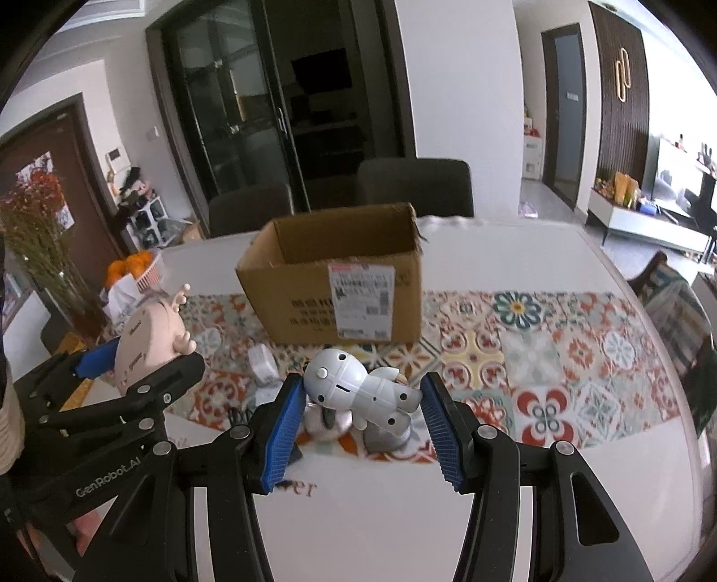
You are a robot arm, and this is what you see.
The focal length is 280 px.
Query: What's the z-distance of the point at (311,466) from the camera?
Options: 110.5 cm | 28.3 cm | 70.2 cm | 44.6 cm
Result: 28.3 cm
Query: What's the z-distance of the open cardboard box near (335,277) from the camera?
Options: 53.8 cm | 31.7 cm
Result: 31.7 cm
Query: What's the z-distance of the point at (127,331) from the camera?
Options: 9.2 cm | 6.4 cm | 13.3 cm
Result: 13.3 cm
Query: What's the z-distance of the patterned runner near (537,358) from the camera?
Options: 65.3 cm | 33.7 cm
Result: 33.7 cm
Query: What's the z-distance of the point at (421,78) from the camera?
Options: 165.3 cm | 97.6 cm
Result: 97.6 cm
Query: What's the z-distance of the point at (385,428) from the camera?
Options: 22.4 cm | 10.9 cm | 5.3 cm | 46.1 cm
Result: 10.9 cm
